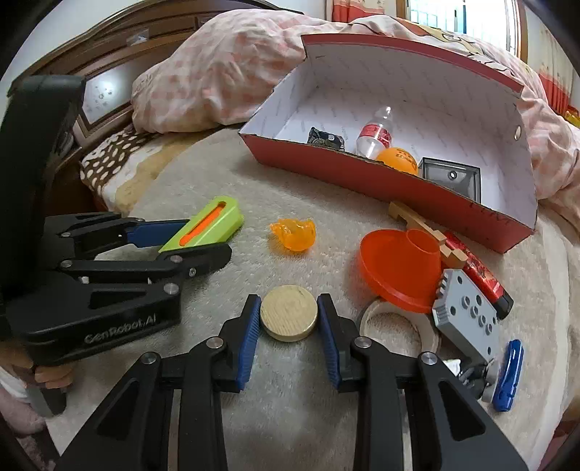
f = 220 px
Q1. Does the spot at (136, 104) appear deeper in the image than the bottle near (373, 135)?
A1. yes

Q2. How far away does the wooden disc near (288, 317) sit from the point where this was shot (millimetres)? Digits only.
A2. 109

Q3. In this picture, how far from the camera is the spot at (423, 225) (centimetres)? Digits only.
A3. 13.8

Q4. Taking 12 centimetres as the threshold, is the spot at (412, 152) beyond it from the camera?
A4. yes

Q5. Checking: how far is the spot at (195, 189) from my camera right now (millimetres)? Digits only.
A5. 216

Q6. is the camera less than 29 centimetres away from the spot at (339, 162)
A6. yes

